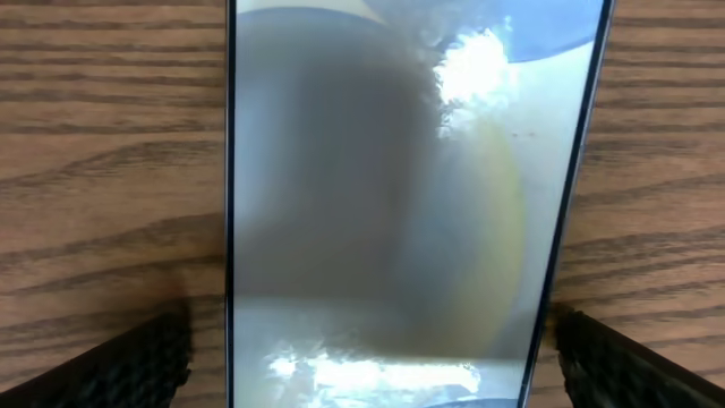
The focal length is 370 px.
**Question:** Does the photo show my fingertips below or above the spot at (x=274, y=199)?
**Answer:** below

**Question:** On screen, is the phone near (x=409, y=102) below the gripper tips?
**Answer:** no

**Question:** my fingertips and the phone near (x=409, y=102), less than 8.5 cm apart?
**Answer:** yes

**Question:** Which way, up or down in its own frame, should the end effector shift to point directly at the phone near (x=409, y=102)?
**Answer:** up

